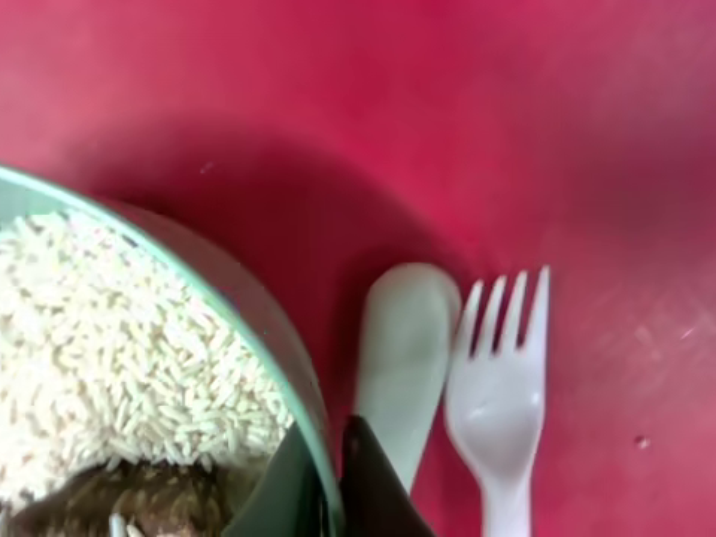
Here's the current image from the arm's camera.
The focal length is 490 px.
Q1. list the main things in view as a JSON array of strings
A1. ["bowl", "rice grains", "white fork", "pale round-ended utensil", "red surface", "dark gripper tips"]

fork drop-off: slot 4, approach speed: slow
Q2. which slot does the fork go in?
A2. slot 4

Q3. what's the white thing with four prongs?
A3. a fork

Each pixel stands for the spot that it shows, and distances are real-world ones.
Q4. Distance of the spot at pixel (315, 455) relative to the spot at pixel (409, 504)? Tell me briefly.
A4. 0.018 metres or so.

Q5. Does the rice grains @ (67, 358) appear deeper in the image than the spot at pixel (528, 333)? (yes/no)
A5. No

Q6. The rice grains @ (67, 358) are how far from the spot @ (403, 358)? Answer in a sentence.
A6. I'd say 0.072 metres.

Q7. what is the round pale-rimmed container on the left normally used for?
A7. It's normally used for holding or serving food.

